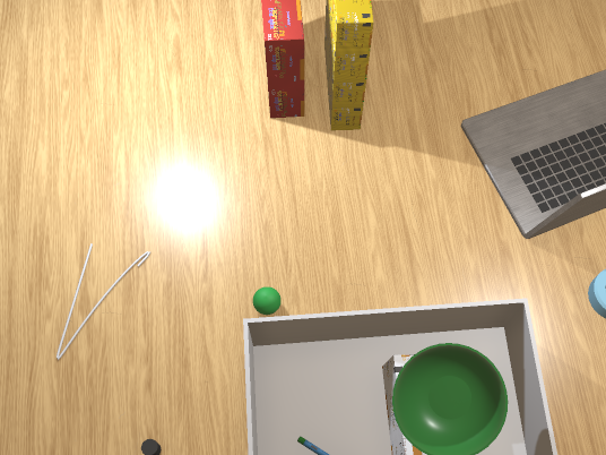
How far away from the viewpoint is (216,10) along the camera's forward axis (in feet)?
4.616

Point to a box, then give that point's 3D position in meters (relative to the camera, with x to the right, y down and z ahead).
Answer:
(347, 40), at (0.064, -0.268, 1.081)

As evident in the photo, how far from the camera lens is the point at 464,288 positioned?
1179mm

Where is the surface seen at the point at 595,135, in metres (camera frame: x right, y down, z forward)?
(0.510, -0.161, 1.283)

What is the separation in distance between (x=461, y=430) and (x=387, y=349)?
182mm

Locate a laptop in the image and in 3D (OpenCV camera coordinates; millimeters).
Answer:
(586, 148), at (490, -136, 1271)

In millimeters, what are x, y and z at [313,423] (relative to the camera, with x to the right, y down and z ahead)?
(16, 285, 1090)

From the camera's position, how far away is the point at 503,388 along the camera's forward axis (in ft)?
3.129

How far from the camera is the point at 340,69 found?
1144 millimetres

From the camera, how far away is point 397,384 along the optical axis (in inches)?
38.75

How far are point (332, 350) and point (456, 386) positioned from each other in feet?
0.669

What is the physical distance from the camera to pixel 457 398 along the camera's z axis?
1019 millimetres

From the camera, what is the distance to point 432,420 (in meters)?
1.019

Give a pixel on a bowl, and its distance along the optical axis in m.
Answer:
[450,401], 1.020 m

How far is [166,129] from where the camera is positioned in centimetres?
130.1
